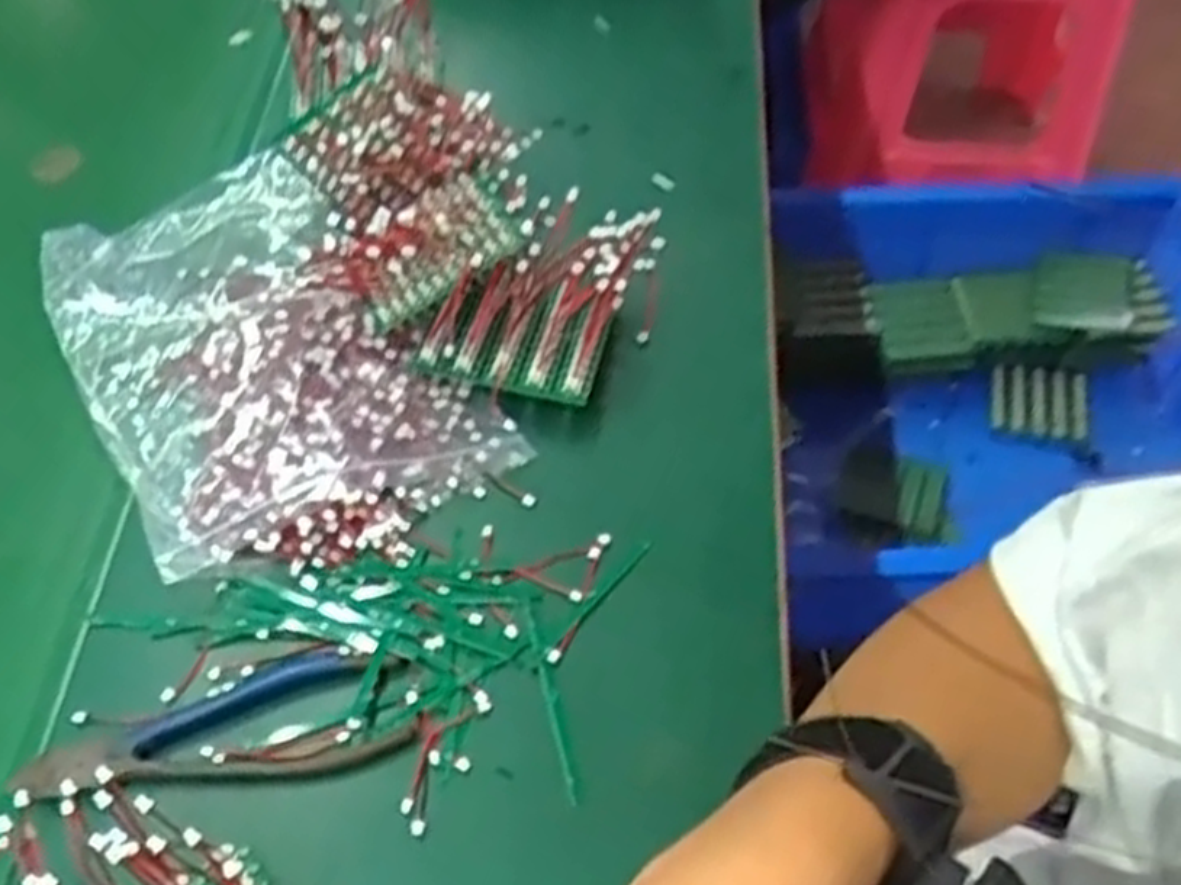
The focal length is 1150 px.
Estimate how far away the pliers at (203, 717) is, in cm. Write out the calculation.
Edge pixels: (11, 787), (414, 724)
Real size parallel to the image plane ≈ 15.9 cm
Size in the image = √((414 - 11)² + (787 - 724)²) = 408 px
Distance = focal length · real size / size in the image = 1150 · 15.9 / 408 = 44.8 cm
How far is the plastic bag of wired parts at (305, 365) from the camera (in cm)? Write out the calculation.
Edge pixels: (268, 148), (426, 511)
Real size parallel to the image plane ≈ 19.0 cm
Size in the image = √((426 - 268)² + (511 - 148)²) = 396 px
Distance = focal length · real size / size in the image = 1150 · 19.0 / 396 = 55.2 cm
